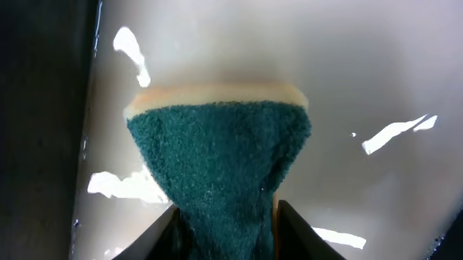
Prompt: Is the beige tray near (362, 65) less than 4cm from where the fingers end? Return a boolean.
Response: False

Prompt: Is the green-and-yellow sponge near (220, 156) less than 2cm from where the fingers end? Return a boolean.
Response: False

